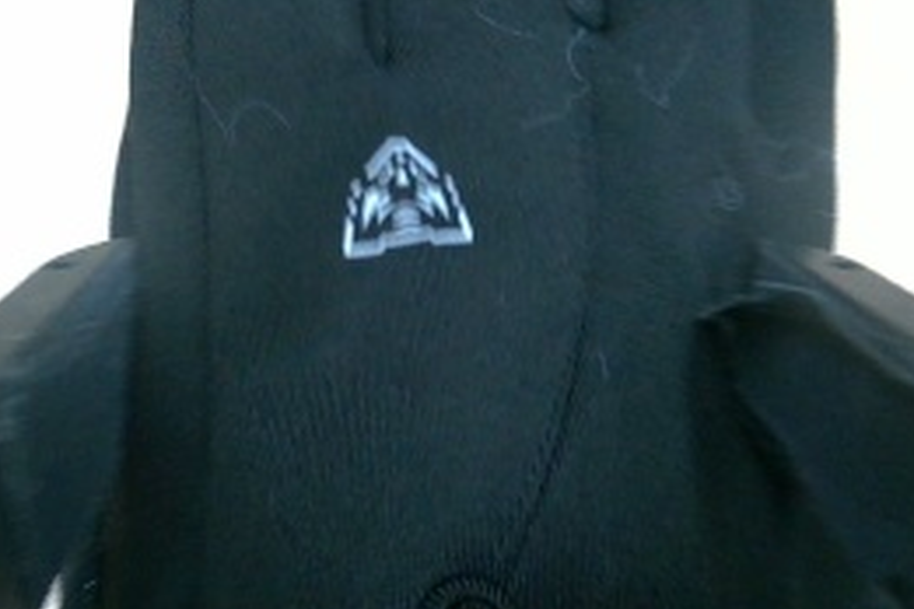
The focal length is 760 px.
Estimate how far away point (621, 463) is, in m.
0.097
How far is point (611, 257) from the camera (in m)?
0.104
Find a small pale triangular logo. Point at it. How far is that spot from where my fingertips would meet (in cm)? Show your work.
Where the fingertips would meet: at (456, 314), depth ≈ 11.2 cm
Small pale triangular logo: at (407, 211), depth ≈ 10.4 cm
Forward = object depth - fingertip depth = 10.4 - 11.2 = -0.8 cm
Right of the fingertips ≈ -0.7 cm
Down from the fingertips ≈ -1.4 cm
Distance = √(forward² + right² + down²) = √((-0.8)² + (-0.7)² + (-1.4)²) = 1.8 cm
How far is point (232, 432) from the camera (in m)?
0.097
